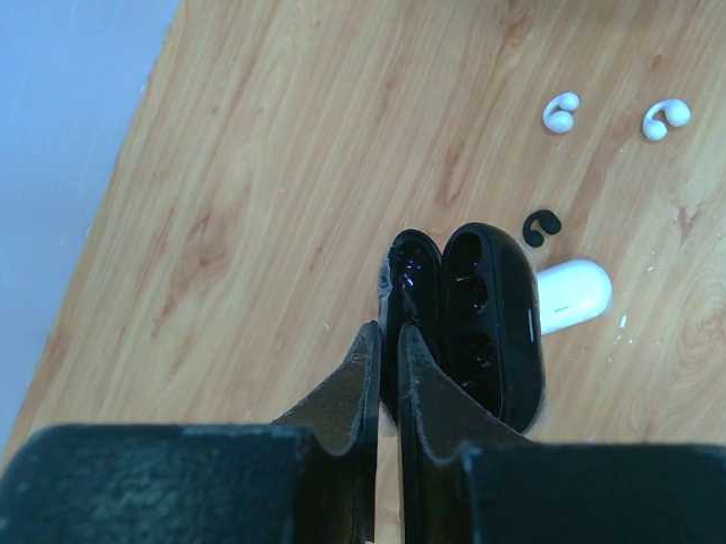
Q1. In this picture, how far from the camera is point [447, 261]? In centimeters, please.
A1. 15.3 centimeters

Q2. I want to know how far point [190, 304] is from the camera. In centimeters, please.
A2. 46.1 centimeters

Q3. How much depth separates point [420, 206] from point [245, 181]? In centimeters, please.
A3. 7.1 centimeters

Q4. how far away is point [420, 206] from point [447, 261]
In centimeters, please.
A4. 23.0 centimeters

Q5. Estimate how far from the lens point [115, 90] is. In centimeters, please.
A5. 49.0 centimeters

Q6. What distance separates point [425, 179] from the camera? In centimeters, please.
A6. 37.7 centimeters

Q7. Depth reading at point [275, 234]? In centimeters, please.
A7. 43.0 centimeters

